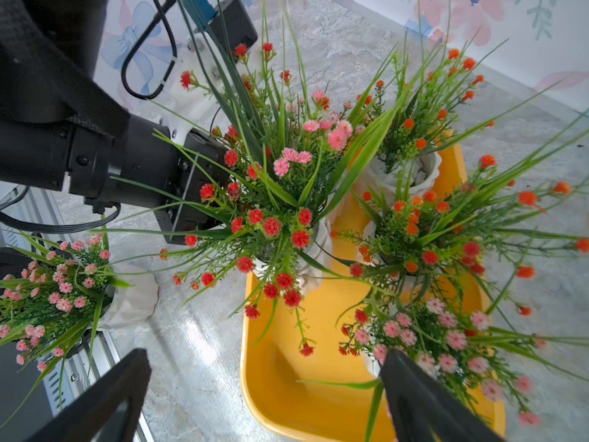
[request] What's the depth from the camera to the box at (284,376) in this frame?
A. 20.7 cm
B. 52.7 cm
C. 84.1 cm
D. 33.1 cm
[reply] D.
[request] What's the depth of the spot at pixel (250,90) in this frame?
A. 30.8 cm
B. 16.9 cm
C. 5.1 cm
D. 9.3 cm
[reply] B.
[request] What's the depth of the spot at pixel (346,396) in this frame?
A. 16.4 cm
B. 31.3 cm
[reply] B.
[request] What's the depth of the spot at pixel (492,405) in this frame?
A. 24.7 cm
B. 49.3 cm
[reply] A.
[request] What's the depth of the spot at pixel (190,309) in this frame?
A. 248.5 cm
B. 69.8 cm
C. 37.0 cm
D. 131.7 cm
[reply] C.
